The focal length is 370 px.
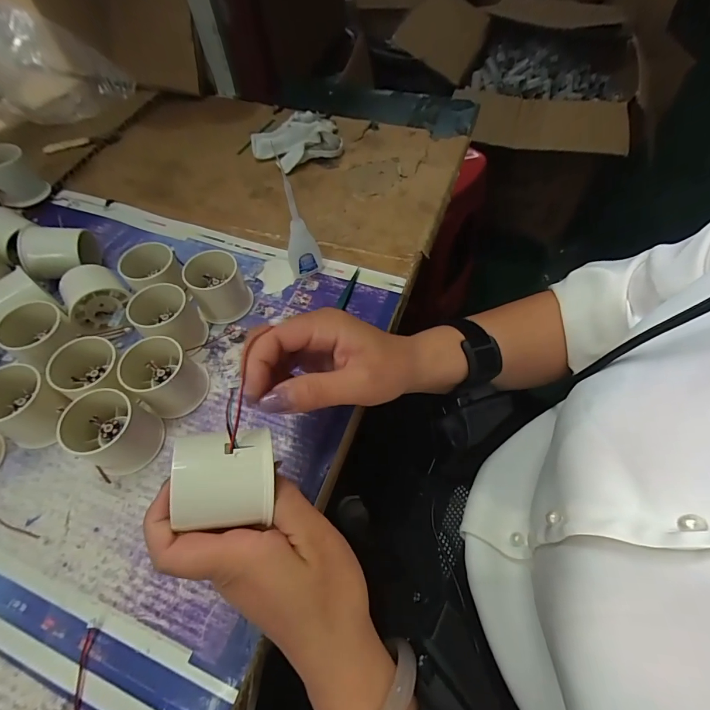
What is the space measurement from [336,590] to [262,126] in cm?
63.3

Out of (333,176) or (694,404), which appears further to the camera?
(333,176)

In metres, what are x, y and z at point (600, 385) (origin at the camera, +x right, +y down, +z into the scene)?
(0.150, 0.019, 0.227)

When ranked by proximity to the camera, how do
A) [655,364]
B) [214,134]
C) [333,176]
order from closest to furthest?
[655,364], [333,176], [214,134]

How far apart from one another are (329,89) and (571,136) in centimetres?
71.3

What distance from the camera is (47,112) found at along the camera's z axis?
57.7cm

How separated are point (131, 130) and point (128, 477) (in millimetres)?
541

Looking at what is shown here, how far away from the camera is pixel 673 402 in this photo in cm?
18.8

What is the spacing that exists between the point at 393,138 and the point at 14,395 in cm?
54.7

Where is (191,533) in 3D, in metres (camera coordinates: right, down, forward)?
(-0.084, 0.091, 0.190)

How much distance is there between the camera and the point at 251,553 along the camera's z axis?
18.5 cm

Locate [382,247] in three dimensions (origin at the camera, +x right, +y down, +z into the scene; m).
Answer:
(0.031, -0.124, 0.428)

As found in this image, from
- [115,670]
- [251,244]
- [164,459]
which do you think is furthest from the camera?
[251,244]

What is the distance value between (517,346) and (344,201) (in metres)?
0.29

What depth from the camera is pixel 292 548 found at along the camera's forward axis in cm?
19.0

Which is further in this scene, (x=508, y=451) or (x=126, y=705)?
(x=508, y=451)

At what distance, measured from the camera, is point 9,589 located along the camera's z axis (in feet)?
0.84

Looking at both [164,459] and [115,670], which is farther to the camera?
[164,459]

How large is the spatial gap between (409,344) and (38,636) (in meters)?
0.31

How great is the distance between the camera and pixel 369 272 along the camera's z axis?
405 mm

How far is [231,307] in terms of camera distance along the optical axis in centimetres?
37.7

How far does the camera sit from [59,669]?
0.23 meters

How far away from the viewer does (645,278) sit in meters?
0.27
